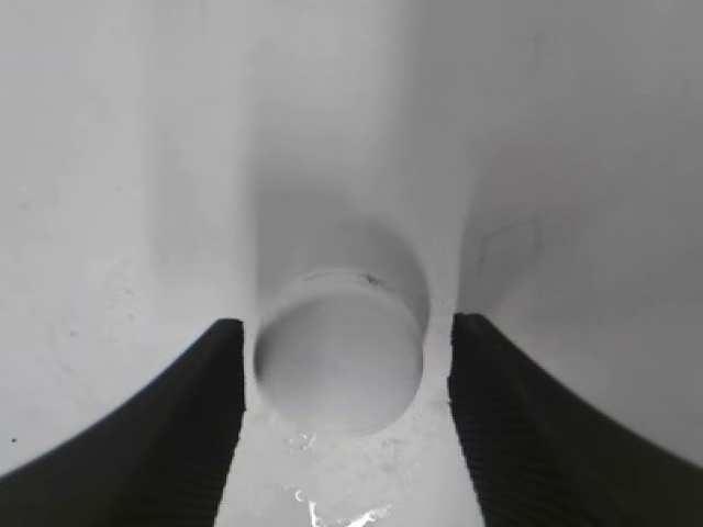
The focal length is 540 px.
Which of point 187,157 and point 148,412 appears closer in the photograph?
point 148,412

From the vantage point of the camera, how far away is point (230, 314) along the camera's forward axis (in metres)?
0.138

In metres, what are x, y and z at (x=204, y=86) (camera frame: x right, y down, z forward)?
(-0.034, -0.036, 0.124)

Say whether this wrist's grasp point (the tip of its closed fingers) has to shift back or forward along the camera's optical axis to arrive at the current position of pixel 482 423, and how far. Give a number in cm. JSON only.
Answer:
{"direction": "back", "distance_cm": 2.3}

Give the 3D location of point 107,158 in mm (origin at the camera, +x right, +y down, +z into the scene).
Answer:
(-60, -21, 132)

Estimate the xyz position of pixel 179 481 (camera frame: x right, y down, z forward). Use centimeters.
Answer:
(-2.6, 3.5, 8.0)

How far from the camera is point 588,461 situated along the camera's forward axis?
67 mm

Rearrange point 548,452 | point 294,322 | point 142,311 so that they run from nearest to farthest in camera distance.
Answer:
point 548,452 → point 294,322 → point 142,311

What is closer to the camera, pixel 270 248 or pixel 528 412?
pixel 528 412

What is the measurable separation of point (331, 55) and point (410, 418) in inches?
3.54

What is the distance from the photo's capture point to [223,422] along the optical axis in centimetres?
10.4

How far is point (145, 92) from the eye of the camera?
0.414 ft

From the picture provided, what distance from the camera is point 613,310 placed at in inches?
4.80

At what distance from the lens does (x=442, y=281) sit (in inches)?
4.99

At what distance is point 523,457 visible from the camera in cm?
7.9

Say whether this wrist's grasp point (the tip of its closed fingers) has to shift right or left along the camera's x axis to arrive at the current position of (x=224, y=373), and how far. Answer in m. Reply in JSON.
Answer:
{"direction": "left", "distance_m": 0.023}

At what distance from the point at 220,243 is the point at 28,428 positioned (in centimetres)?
8.7

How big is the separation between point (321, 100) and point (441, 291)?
0.171 feet

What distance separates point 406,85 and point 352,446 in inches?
3.63

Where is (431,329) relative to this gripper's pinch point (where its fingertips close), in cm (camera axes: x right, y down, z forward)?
(2.0, -0.4, 0.9)

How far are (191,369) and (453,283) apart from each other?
0.204ft

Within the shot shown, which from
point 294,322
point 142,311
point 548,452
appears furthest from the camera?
point 142,311

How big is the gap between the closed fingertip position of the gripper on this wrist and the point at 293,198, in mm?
39

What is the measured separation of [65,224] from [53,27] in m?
0.047

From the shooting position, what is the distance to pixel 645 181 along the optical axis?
113mm

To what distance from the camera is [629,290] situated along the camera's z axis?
120mm

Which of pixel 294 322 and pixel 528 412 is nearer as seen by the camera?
pixel 528 412
